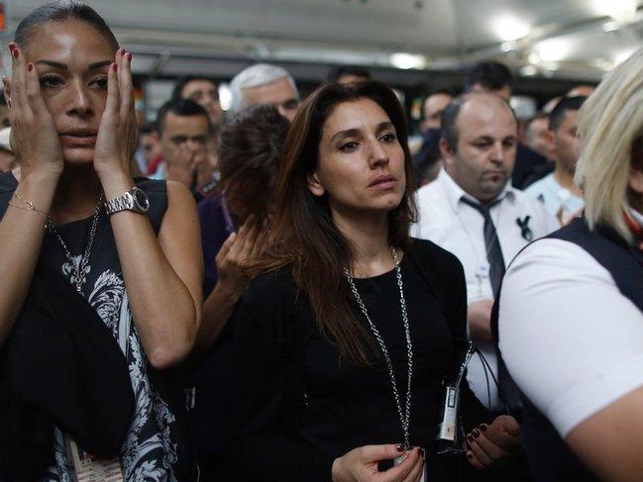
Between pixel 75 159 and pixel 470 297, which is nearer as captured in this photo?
pixel 75 159

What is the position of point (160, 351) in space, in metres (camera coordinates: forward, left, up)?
(1.48, 0.34, -0.24)

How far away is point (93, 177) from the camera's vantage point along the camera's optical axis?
66.2 inches

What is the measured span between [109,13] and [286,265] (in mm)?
9375

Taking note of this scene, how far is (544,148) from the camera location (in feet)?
22.3

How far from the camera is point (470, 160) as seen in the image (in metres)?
3.25

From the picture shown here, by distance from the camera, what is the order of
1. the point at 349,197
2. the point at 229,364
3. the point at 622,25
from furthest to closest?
the point at 622,25 > the point at 229,364 > the point at 349,197

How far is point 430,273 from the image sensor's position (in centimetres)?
206

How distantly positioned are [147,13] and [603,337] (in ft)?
34.5

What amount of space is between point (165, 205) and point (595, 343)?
107cm

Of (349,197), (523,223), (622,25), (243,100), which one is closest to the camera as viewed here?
(349,197)

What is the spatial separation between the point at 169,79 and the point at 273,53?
78.2 inches

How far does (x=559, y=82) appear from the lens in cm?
1274

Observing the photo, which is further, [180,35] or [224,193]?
[180,35]

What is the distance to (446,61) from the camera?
43.0 feet

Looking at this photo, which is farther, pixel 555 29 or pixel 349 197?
pixel 555 29

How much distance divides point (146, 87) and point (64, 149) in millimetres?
8894

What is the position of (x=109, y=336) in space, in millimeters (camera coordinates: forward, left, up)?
(1472, 449, -202)

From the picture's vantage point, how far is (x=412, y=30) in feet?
40.6

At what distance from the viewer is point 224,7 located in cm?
1085

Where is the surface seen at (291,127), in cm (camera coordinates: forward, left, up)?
(218, 9, 37)

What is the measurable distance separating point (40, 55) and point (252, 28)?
10.1 m

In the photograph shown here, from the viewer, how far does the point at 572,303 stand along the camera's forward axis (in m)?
1.06
